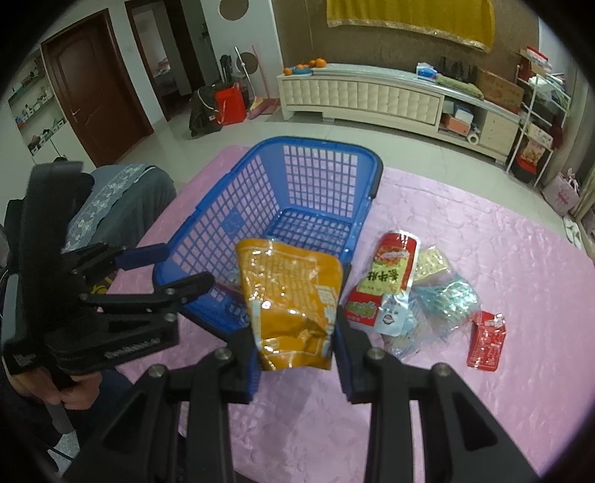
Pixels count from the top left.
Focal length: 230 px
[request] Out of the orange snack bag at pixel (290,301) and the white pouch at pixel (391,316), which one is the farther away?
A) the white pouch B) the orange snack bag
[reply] A
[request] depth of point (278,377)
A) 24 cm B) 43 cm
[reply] A
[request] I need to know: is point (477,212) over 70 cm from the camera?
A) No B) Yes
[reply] A
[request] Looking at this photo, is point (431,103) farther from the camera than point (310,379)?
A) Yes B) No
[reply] A
